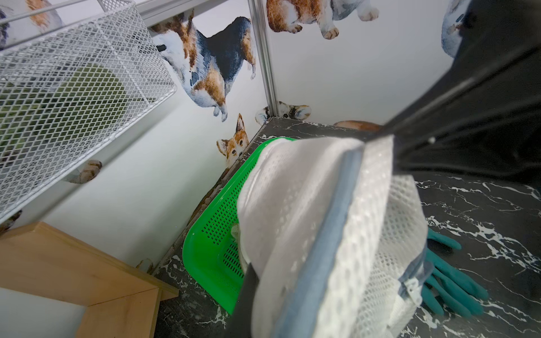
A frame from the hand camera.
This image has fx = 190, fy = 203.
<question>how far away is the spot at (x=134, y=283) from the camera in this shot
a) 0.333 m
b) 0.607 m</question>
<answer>a) 0.333 m</answer>
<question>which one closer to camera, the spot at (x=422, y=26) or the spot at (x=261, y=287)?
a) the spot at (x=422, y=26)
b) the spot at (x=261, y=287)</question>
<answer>b) the spot at (x=261, y=287)</answer>
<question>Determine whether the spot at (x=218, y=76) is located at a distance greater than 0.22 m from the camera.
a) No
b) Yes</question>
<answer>b) Yes</answer>
